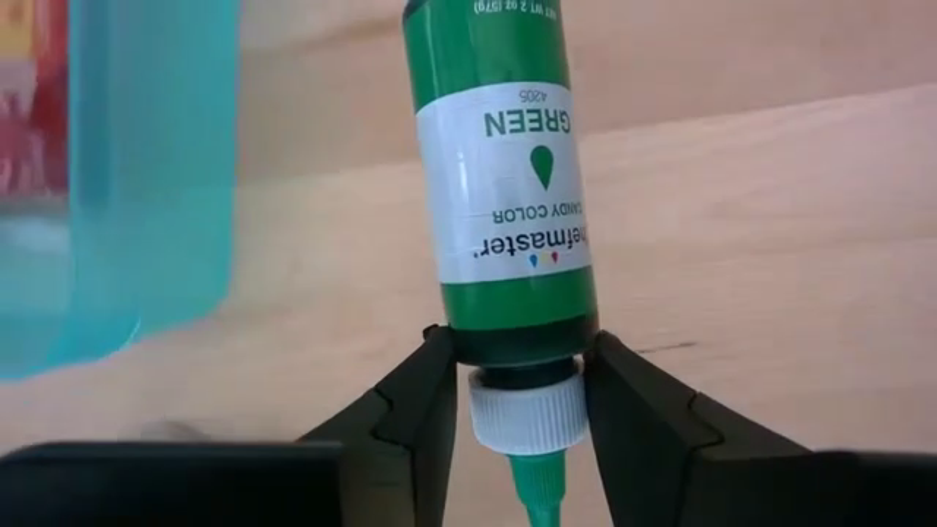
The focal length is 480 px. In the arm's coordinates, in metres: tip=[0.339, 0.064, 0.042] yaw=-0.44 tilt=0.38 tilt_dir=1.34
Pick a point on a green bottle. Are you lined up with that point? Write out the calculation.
Green bottle: pixel (504, 161)
Where the gripper would land: (516, 350)
Gap right in the image: about -0.001 m
Gap up in the image: about 0.038 m
Image right, in the arm's axes = (cos(yaw), sin(yaw)) = (cos(-0.44), sin(-0.44)) = (0.905, -0.426)
Image up, in the arm's axes = (-sin(yaw), cos(yaw)) = (0.426, 0.905)
Move = gap right * image right + gap up * image up = -0.001 * (0.905, -0.426) + 0.038 * (0.426, 0.905) = (0.015, 0.035) m
New position = tip + move = (0.339, 0.064) + (0.015, 0.035) = (0.354, 0.099) m
Length of the move = sqrt(0.015^2 + 0.035^2) = 0.038 m
Lined up (within 0.02 m)? 0.038 >= 0.02, so no
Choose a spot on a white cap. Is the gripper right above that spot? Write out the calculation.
White cap: pixel (529, 416)
Where the gripper would land: (516, 350)
Gap right in the image: about 0.002 m
Gap up in the image: about -0.010 m
Image right, in the arm's axes = (cos(yaw), sin(yaw)) = (cos(-0.44), sin(-0.44)) = (0.905, -0.426)
Image up, in the arm's axes = (-sin(yaw), cos(yaw)) = (0.426, 0.905)
Move = gap right * image right + gap up * image up = 0.002 * (0.905, -0.426) + (-0.010) * (0.426, 0.905) = (-0.002, -0.010) m
New position = tip + move = (0.339, 0.064) + (-0.002, -0.010) = (0.337, 0.054) m
Length of the move = sqrt((-0.002)^2 + (-0.010)^2) = 0.010 m
Lined up (within 0.02 m)? 0.010 < 0.02, so yes
